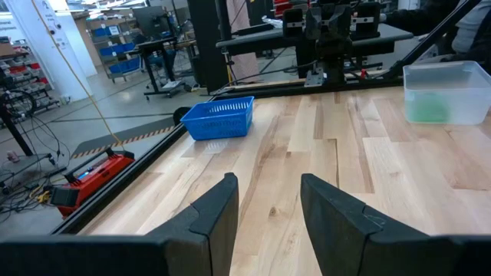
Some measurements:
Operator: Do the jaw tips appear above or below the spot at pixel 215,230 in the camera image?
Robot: Above.
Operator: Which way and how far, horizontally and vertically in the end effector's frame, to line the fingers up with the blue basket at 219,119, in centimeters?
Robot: Left 7.2 centimeters, then down 8.1 centimeters.
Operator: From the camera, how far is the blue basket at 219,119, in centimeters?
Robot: Approx. 52.2 centimeters.
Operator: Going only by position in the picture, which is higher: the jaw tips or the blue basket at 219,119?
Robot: The blue basket at 219,119.
